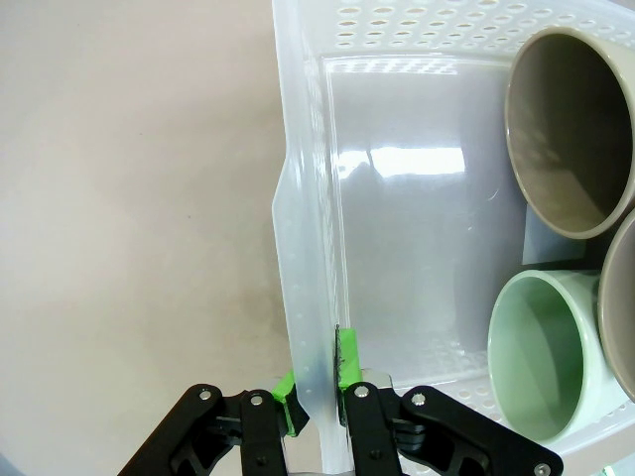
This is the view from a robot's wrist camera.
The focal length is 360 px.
[request] Is it point 57,282 or point 358,87 that's closer to the camera? Answer in JSON.
[reply] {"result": "point 358,87"}
[request] distance from camera to point 94,253, in m? Answer in JSON.
[reply] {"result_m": 0.192}
[request] Say the depth of point 199,114. (in m) Answer in JSON.
[reply] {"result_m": 0.168}
[request] Estimate how far from the lens point 543,318 is. (in m) Answer in JSON.
[reply] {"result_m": 0.169}
